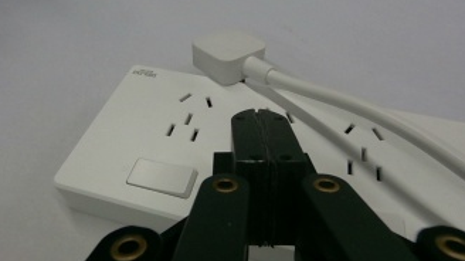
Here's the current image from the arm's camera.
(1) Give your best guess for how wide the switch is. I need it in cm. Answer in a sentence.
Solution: From the image, the width of the switch is estimated at 1.3 cm.
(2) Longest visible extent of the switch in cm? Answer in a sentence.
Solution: The longest side of the switch is approximately 2.9 cm.
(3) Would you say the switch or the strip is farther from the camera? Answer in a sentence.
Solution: Of the pair the switch and the strip, the one farther out is the strip.
